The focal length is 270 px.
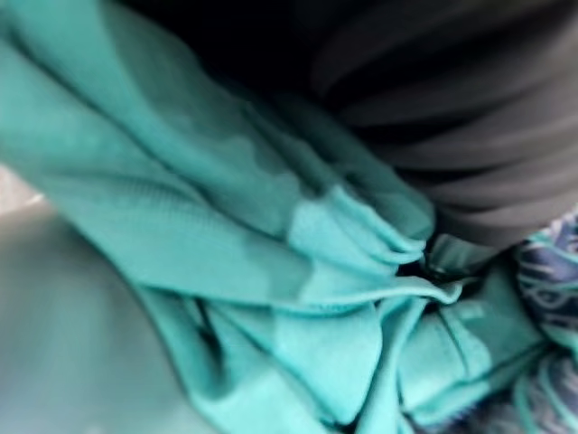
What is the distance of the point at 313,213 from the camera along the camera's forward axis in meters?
0.077

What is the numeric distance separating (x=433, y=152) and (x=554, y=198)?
43mm

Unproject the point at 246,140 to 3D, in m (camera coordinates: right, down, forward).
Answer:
(-0.014, -0.023, 0.075)

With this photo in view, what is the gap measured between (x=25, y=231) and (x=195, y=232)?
0.135 feet

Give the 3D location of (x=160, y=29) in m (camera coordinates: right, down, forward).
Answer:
(-0.034, -0.049, 0.068)

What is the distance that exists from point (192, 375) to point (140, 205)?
1.79 inches

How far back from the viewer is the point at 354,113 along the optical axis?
7.7 cm

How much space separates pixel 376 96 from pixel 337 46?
0.61 inches

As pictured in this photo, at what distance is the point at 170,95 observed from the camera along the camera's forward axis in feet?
0.224

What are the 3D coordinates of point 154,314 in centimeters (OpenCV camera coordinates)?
(-3.7, 2.3, 7.2)

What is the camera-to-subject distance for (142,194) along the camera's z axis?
0.220ft

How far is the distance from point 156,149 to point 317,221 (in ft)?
0.148

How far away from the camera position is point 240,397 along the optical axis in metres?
0.086

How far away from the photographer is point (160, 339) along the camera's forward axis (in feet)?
0.236

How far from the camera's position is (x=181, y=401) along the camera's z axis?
0.235ft

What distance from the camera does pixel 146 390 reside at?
0.218 ft

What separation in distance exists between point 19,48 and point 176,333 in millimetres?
76

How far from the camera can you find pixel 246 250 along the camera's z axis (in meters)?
0.075
